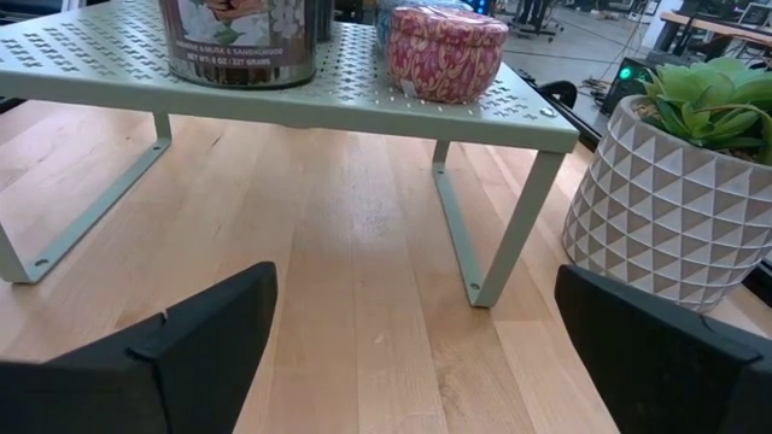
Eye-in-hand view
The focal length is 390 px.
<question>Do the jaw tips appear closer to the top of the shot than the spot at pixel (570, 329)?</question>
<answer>Yes.</answer>
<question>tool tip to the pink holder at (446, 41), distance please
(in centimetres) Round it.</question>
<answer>About 13 centimetres straight-line.</answer>
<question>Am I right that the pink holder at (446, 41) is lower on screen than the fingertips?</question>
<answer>No.</answer>
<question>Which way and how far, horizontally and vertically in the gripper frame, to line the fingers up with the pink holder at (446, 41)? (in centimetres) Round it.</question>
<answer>Shift 2 centimetres to the right and 7 centimetres up.</answer>
